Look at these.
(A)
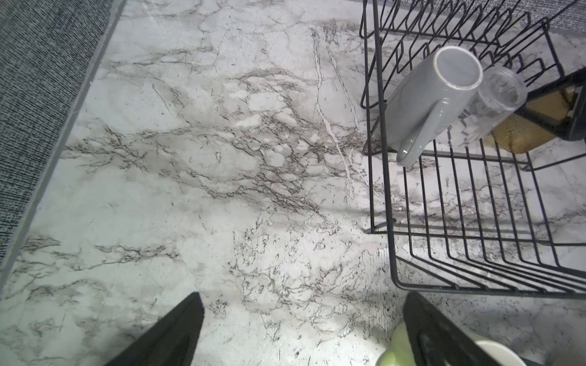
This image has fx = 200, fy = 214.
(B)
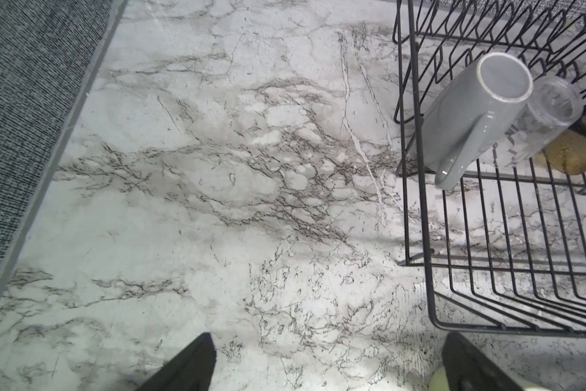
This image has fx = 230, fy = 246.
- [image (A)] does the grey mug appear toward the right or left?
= right
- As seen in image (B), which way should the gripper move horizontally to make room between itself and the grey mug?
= left
